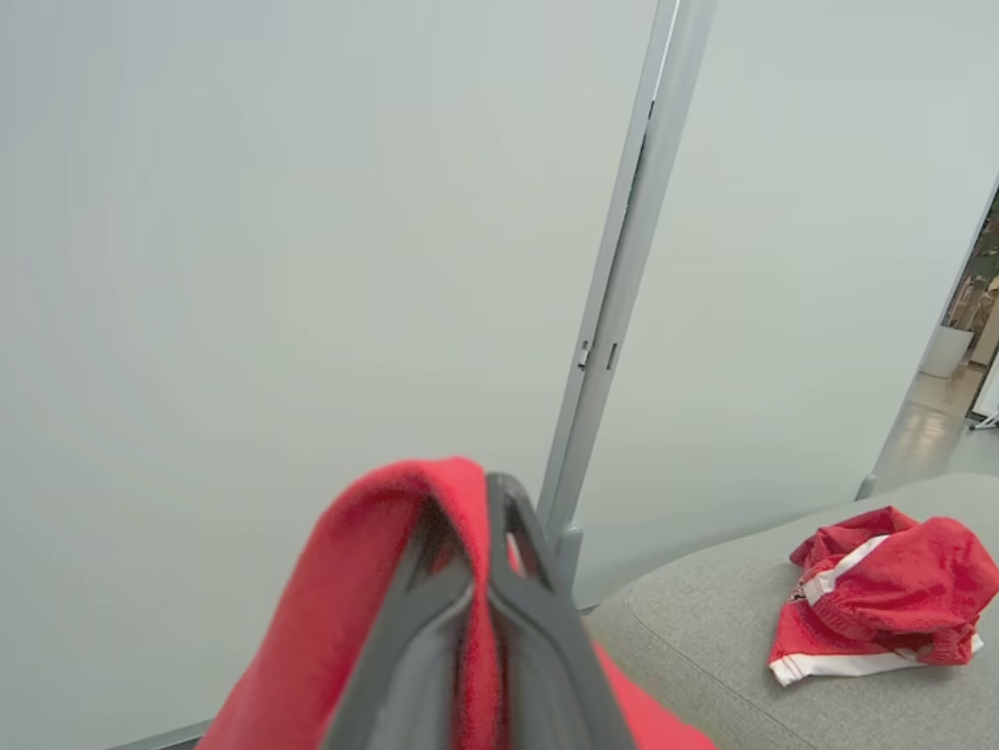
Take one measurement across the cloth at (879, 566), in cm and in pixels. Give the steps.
Physical span: about 12.4 cm
Edges: (872, 511), (892, 670)
Span in pixels = sqrt((892 - 872)^2 + (670 - 511)^2) = 160 px
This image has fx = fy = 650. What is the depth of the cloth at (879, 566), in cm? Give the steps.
Distance from the camera = focal length * physical span / span in pixels = 650 * 12.4 / 160 = 50.4 cm
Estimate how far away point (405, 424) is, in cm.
67.2
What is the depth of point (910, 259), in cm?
114.6
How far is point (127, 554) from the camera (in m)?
0.55
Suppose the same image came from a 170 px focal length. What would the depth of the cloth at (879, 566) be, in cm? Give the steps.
Distance from the camera = focal length * physical span / span in pixels = 170 * 12.4 / 160 = 13.2 cm
